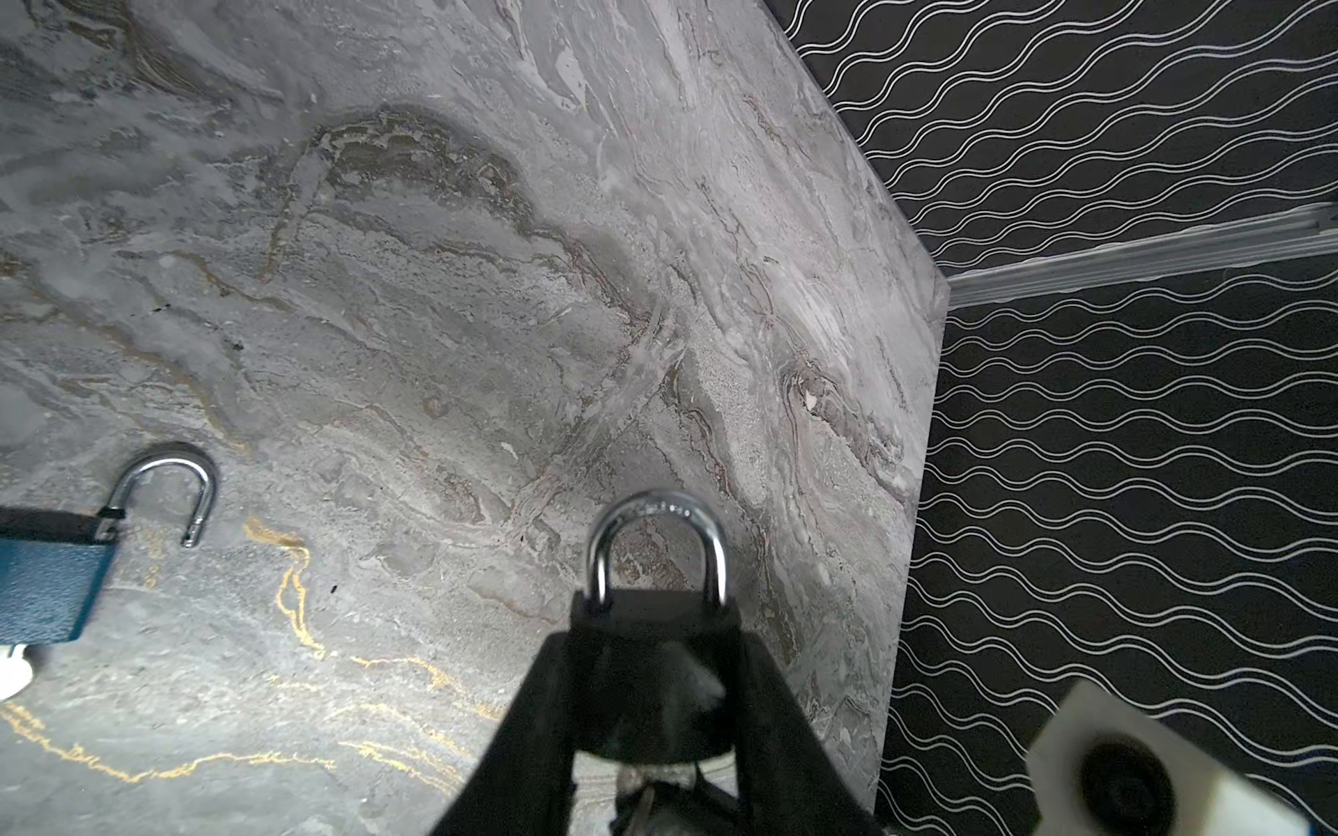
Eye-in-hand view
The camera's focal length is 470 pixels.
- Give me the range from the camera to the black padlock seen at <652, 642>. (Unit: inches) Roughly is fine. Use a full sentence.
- The black padlock seen at <652, 642> has a depth from the camera of 3 in.
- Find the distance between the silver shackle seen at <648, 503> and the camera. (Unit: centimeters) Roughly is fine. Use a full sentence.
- The distance from the camera to the silver shackle seen at <648, 503> is 8 cm.
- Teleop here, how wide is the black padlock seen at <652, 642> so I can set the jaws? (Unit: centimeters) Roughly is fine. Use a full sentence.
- The width of the black padlock seen at <652, 642> is 3 cm.
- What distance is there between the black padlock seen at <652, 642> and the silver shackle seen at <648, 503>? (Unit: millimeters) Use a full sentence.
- A string stretched from the black padlock seen at <652, 642> to the silver shackle seen at <648, 503> would measure 22 mm.
